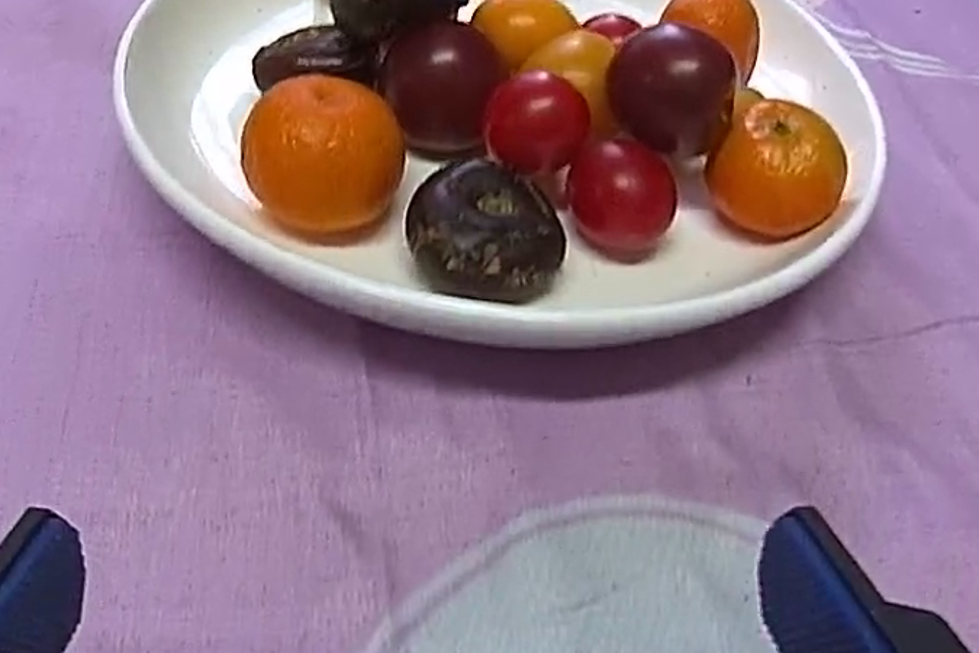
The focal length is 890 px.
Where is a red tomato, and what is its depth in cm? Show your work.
Location: (533, 125)
Opposite edges: (497, 160), (571, 85)
Size in the image = sqrt((571 - 497)^2 + (160 - 85)^2) = 105 px
Physical size: about 3.0 cm
Depth = focal length * physical size / size in the image = 890 * 3.0 / 105 = 25.4 cm
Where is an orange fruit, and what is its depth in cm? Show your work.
Location: (324, 153)
Opposite edges: (241, 157), (403, 157)
Size in the image = 403 - 241 = 162 px
Physical size: about 4.4 cm
Depth = focal length * physical size / size in the image = 890 * 4.4 / 162 = 24.2 cm
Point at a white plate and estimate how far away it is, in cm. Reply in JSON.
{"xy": [186, 54], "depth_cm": 30.1}
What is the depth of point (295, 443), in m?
0.214
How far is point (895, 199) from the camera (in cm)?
29.1
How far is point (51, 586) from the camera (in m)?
0.102
